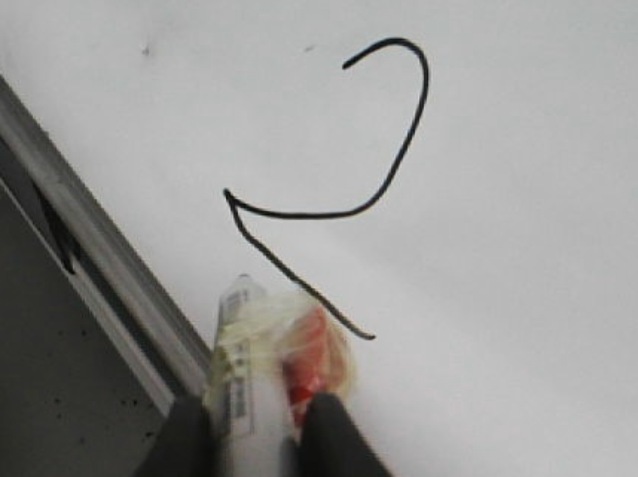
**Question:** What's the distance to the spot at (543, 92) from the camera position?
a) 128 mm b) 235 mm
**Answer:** b) 235 mm

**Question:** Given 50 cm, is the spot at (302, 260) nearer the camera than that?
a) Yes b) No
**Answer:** a) Yes

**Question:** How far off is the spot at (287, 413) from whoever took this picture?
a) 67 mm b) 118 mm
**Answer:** b) 118 mm

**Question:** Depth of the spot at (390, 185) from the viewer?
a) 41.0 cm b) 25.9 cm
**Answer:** b) 25.9 cm

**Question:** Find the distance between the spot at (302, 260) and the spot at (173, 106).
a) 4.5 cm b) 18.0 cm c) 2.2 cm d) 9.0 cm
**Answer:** d) 9.0 cm

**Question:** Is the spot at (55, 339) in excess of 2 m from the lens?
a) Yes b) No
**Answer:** b) No

